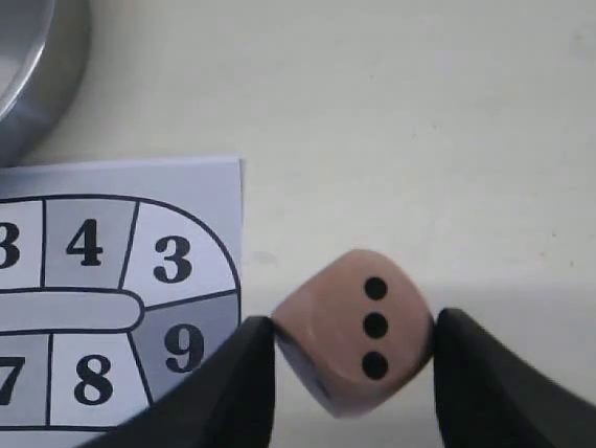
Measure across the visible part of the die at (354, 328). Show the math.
Actual span ≈ 3.0 cm
Endpoints: (314, 275), (400, 389)
Span in pixels = sqrt((400 - 314)^2 + (389 - 275)^2) = 143 px
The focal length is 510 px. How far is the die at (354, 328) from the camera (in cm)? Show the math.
Distance = focal length * actual span / span in pixels = 510 * 3.0 / 143 = 10.7 cm
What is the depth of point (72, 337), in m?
0.252
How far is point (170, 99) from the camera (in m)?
0.259
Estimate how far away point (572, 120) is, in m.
0.233
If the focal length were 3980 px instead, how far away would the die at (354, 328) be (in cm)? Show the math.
Distance = focal length * actual span / span in pixels = 3980 * 3.0 / 143 = 83.5 cm
